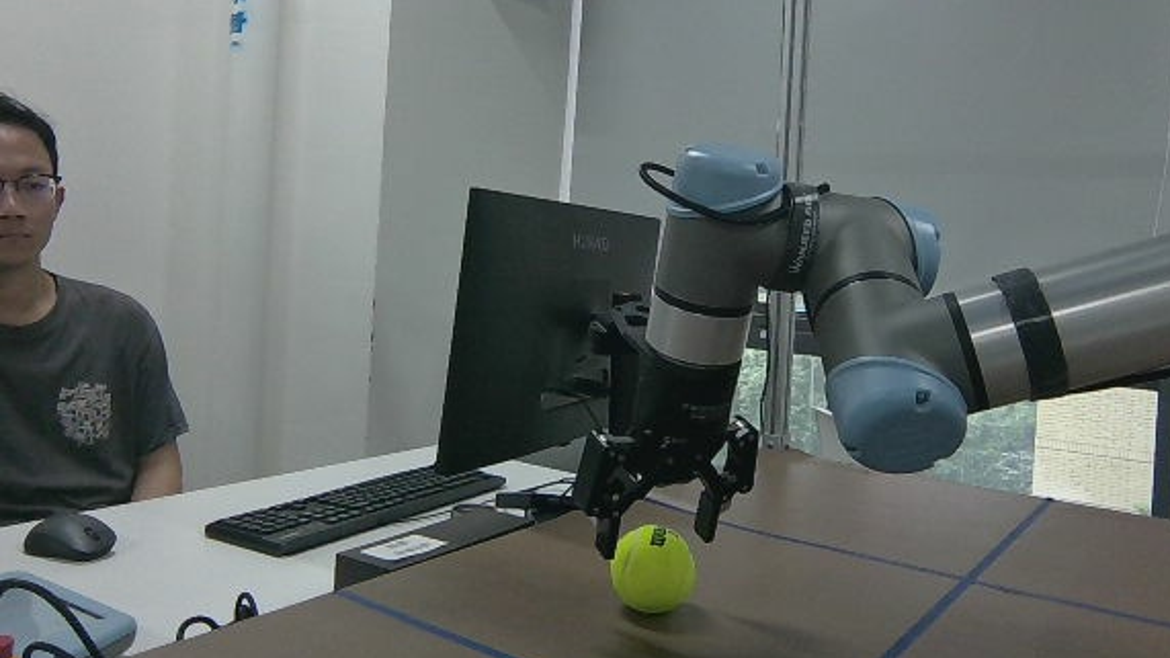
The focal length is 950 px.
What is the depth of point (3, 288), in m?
1.419
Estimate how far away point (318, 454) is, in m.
2.444
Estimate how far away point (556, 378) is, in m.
1.223
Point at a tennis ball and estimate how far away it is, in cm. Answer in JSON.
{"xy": [654, 568], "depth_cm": 74.3}
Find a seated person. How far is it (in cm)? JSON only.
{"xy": [72, 380], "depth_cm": 150.3}
